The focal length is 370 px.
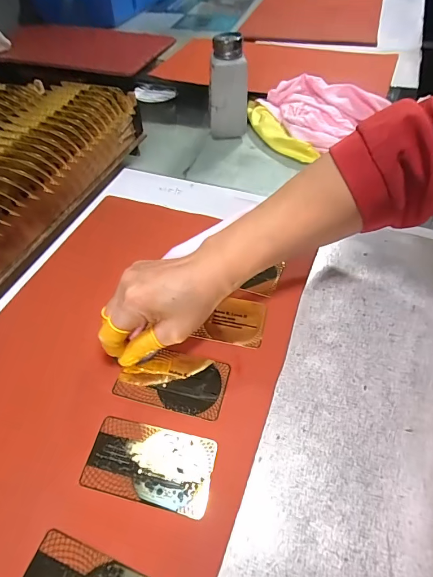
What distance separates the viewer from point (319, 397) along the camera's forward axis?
11.47 inches

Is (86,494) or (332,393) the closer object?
(86,494)

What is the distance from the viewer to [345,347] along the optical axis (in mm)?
320

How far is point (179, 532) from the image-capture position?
22.6 cm

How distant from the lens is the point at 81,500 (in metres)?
0.237

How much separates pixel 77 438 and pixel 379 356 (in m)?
0.249

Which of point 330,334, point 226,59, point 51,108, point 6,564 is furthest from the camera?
point 226,59

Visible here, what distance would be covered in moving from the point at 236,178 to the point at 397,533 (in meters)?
0.406

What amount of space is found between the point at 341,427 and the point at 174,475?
0.415 feet

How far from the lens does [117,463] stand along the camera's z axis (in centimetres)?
25.2

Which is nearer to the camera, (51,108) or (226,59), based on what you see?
(51,108)

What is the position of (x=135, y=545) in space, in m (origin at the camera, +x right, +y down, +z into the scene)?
(-0.049, 0.156, 0.221)

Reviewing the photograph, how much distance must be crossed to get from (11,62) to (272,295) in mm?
753

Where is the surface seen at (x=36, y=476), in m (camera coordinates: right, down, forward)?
(-0.125, 0.131, 0.250)

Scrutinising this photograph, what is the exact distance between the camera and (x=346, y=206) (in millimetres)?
285

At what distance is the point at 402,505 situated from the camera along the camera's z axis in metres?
0.244

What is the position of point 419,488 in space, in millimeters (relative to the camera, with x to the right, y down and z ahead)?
(134, 133, 250)

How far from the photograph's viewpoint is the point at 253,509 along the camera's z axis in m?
0.242

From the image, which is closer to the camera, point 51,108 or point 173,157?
point 51,108

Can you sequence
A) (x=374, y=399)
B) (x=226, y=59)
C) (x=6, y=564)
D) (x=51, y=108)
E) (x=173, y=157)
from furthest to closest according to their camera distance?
(x=173, y=157) → (x=226, y=59) → (x=51, y=108) → (x=374, y=399) → (x=6, y=564)

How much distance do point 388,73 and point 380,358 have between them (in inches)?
25.31

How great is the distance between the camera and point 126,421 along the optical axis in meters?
0.271

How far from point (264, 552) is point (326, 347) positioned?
16.0 centimetres
